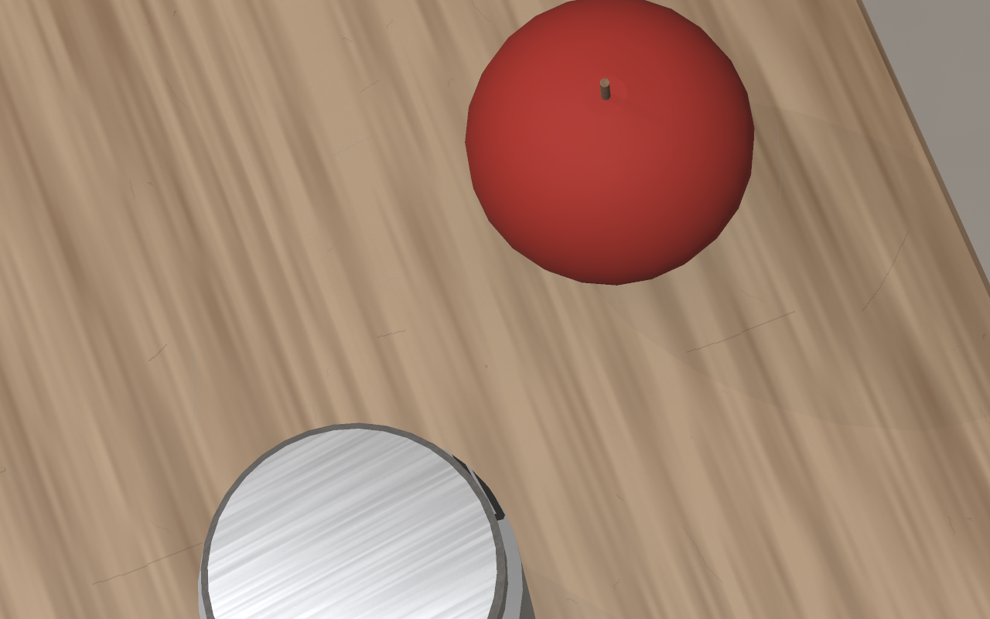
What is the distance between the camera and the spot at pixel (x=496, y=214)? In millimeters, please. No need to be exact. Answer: 965
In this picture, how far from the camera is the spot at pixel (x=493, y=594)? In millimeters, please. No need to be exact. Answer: 862
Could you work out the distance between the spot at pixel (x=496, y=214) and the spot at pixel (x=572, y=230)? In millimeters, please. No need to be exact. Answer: 26
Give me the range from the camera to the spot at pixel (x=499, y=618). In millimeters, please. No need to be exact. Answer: 868
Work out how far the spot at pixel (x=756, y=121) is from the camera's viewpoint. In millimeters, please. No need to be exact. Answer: 1016
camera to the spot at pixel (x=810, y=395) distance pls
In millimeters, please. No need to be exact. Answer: 992
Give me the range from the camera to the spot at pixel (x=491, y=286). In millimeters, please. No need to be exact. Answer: 1007
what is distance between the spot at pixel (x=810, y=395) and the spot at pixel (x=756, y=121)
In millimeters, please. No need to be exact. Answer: 83
